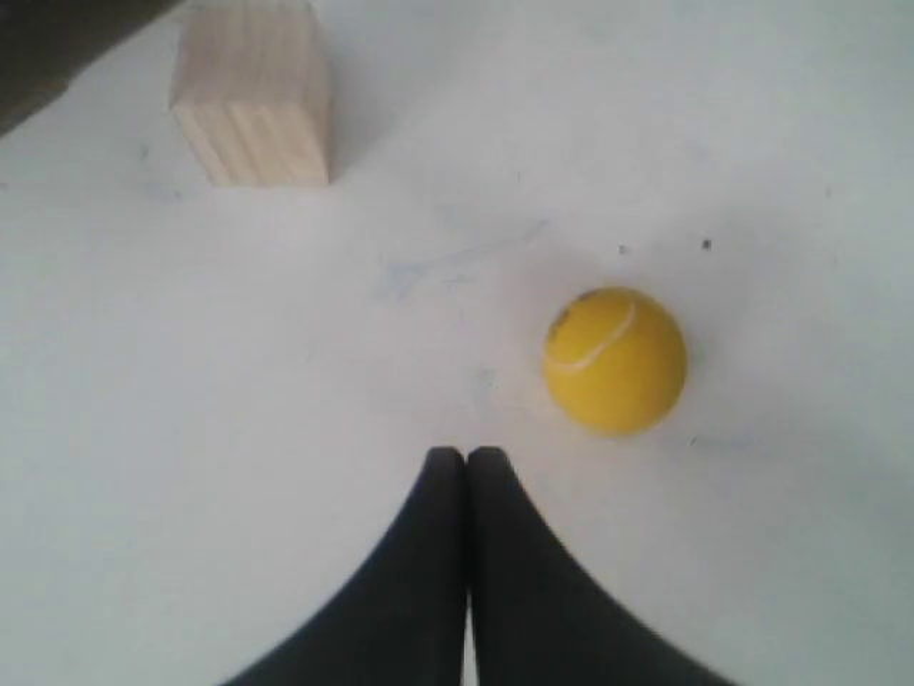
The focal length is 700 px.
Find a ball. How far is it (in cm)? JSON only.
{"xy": [614, 362], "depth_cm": 27.4}
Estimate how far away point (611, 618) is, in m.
0.07
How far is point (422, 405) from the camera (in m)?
0.32
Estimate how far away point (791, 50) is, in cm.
41.9
